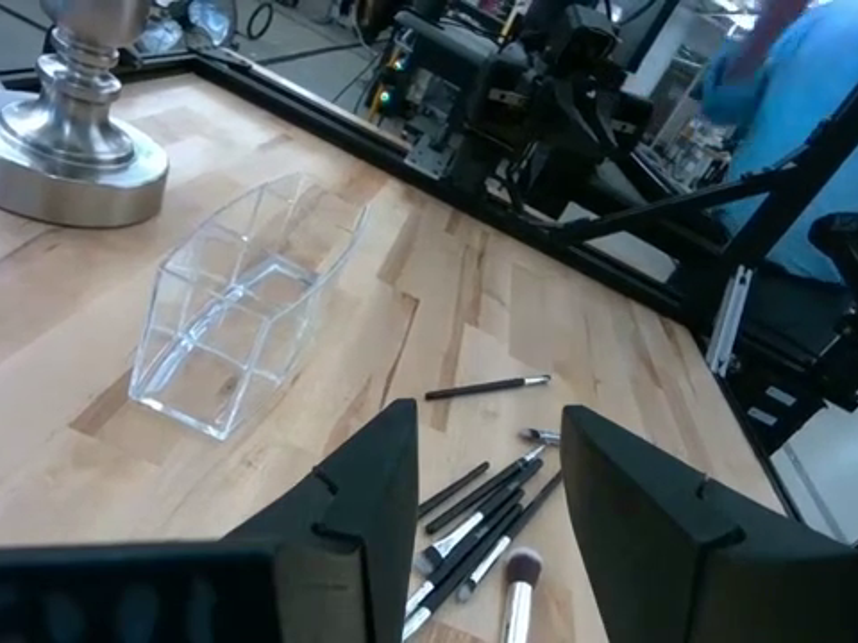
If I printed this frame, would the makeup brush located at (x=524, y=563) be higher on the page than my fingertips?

no

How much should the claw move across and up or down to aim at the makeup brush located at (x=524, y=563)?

right by 27 millimetres, down by 143 millimetres

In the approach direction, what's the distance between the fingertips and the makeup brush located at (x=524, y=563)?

roughly 122 millimetres

